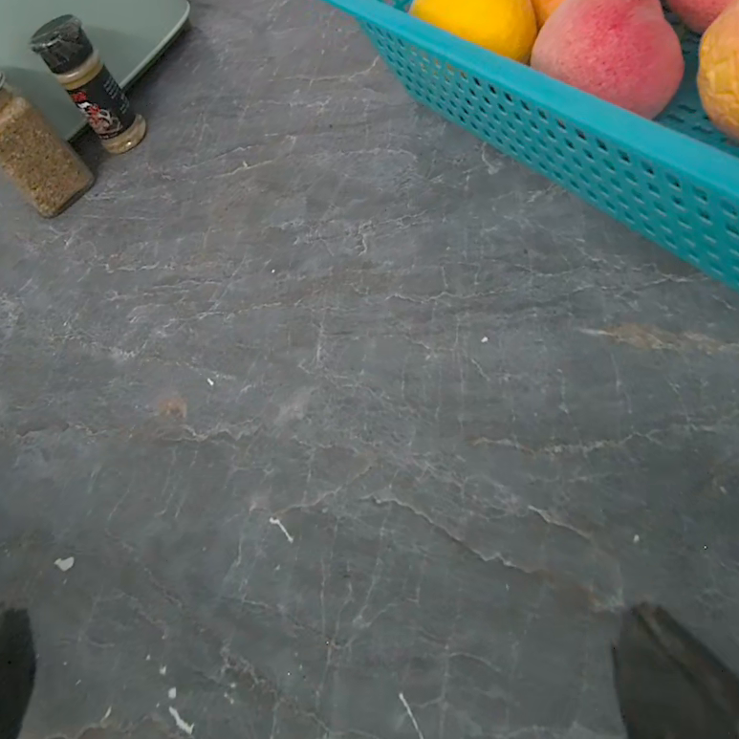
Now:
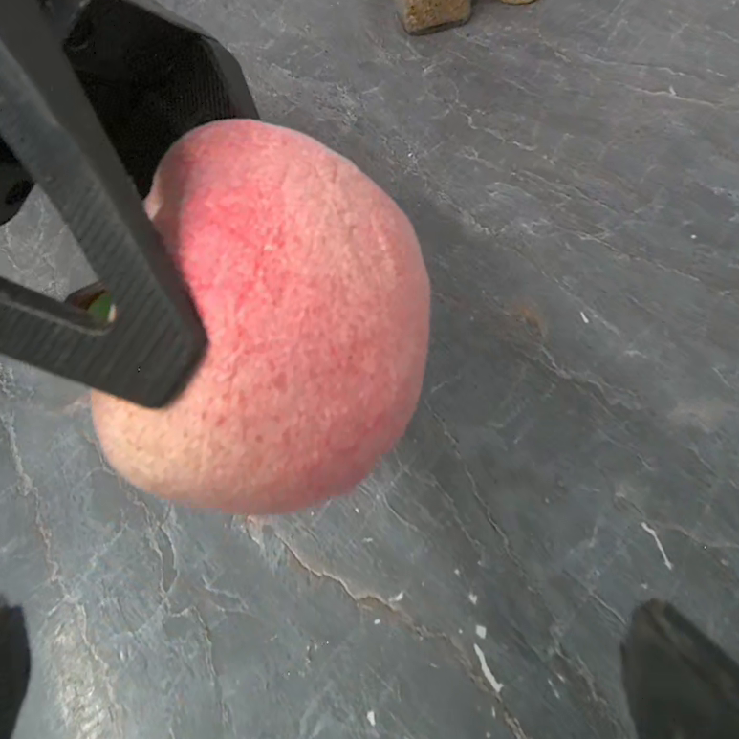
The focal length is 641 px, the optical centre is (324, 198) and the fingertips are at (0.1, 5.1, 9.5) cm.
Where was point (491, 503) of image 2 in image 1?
[165, 580]
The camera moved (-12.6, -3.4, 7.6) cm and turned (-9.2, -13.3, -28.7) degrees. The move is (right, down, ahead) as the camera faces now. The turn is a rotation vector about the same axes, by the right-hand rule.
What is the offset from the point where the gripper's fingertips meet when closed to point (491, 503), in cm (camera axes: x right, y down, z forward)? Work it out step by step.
In image 1: (165, 580)
Lens distortion: small
Without the rotation = (165, 580) rotated by (9.2, 13.3, 28.7) degrees = (197, 367)
Parallax in x = 197 - 491 = -294 px
Pixels from centre = 197 - 324 = -127 px
Depth = (focal length * move right - pixels from centre * move ahead) / parallax = (641 * (-12.6) - (-127) * 7.6) / (-294) = (-8076.6 - (-965.2)) / (-294) = -7111.4 / (-294) = 24.2 cm
Right of the camera: about 6.3 cm
Down from the camera: about 10.7 cm
Offset = (right, down, depth) - fingertips = (6.3, 10.7, 24.2) - (0.1, 5.1, 9.5) = (6.2, 5.6, 14.7) cm
Between the fingers? no
